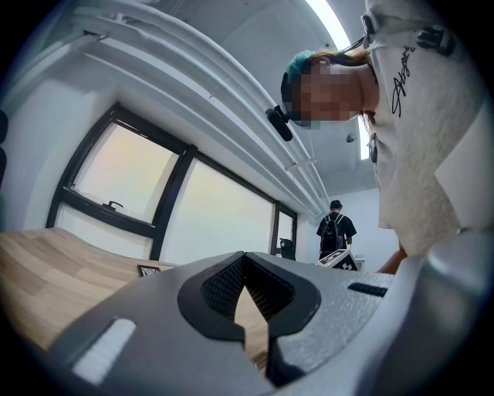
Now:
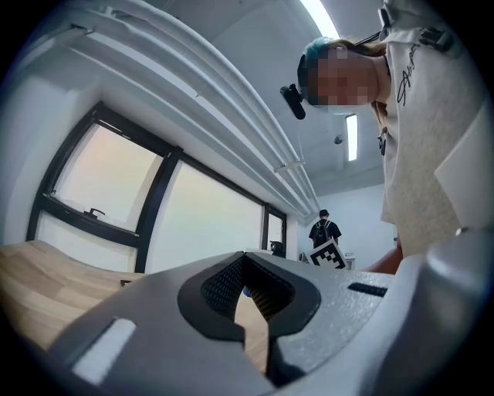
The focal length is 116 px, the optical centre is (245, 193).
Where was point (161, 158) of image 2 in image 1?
[177, 156]
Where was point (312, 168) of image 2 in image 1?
[323, 166]
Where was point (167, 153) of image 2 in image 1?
[182, 151]
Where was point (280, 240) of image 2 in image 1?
[290, 238]
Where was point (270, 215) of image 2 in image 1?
[281, 213]
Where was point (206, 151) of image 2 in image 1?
[219, 150]
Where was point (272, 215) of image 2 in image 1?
[282, 213]
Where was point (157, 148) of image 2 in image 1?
[172, 146]
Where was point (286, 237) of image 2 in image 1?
[296, 235]
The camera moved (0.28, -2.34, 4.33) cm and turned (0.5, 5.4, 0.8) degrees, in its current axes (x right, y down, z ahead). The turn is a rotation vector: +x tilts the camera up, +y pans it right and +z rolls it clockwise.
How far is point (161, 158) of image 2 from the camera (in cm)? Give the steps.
In image 1: (177, 156)
Lens distortion: too large to triangulate
Depth ≈ 93.6 cm
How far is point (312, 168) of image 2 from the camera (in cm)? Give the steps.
In image 1: (323, 166)
Lens distortion: too large to triangulate
Depth ≈ 324.3 cm
